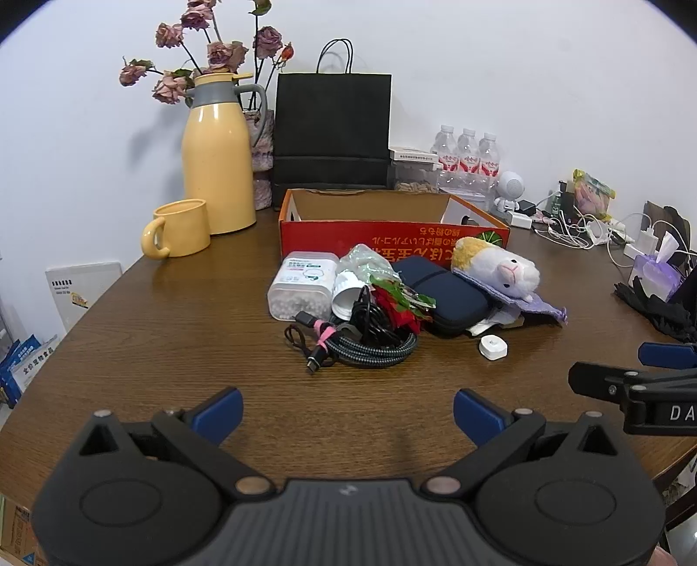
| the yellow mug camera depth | 44.8 cm |
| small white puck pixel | [493, 347] |
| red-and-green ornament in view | true |
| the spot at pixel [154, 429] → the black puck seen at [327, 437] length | not in view |
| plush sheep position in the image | [501, 266] |
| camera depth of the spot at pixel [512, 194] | 75.3 cm |
